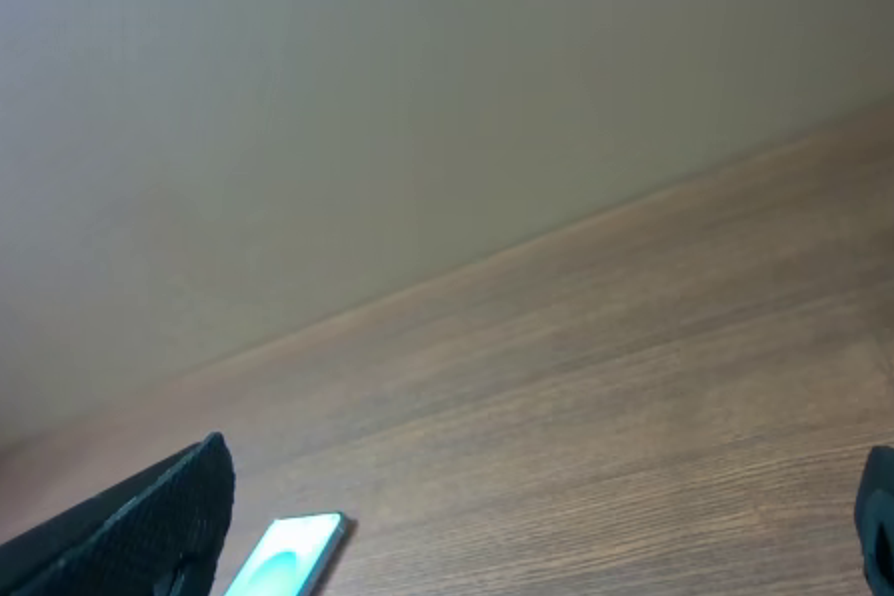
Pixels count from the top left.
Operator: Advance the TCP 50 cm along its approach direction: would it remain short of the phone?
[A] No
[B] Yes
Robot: A
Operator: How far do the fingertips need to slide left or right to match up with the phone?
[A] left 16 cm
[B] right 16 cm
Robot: A
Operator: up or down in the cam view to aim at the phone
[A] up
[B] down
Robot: B
